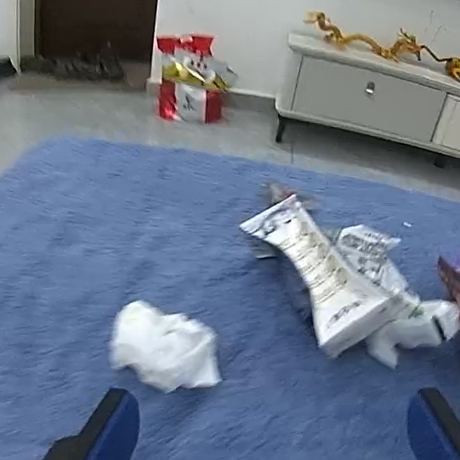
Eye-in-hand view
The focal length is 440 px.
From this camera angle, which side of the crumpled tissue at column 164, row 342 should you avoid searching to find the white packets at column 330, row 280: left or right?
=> left
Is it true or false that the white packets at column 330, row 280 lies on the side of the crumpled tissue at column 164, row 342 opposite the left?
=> true
